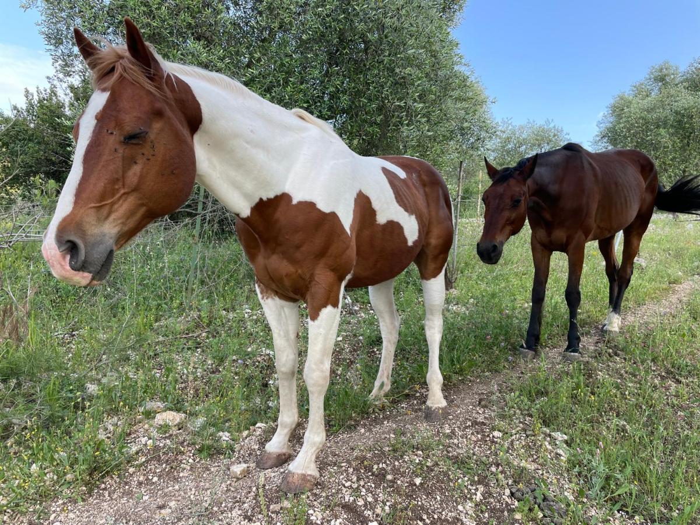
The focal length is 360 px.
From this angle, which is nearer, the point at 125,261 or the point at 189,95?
the point at 189,95

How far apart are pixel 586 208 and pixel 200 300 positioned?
4551 mm

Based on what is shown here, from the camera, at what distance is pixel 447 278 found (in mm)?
6176

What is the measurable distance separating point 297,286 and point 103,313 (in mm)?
3108

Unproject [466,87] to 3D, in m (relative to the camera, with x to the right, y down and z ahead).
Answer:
(2.35, -3.51, 7.32)

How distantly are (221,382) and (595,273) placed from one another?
284 inches

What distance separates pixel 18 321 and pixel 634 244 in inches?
280

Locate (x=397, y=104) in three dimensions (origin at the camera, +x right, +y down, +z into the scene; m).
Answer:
(0.74, -2.46, 5.68)

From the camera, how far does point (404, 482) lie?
2121 mm

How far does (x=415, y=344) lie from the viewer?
3.96 m

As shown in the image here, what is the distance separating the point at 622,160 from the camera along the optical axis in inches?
187

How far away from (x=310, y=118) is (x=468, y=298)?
164 inches

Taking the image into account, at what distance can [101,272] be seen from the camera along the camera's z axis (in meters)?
1.39

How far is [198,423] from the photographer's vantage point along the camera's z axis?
102 inches

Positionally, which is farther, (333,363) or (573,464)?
(333,363)

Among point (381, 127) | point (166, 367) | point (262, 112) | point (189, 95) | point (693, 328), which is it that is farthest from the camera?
point (381, 127)

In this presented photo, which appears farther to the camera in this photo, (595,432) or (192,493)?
(595,432)

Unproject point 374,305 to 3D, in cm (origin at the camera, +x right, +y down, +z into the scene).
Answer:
(22, 39, 328)

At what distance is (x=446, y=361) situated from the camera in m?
3.56

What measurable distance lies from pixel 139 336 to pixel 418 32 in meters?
5.82

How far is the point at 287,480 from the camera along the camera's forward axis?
2070 millimetres

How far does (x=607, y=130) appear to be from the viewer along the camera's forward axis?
20984 mm

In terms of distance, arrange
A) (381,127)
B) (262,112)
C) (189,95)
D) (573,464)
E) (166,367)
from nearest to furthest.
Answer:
(189,95), (262,112), (573,464), (166,367), (381,127)
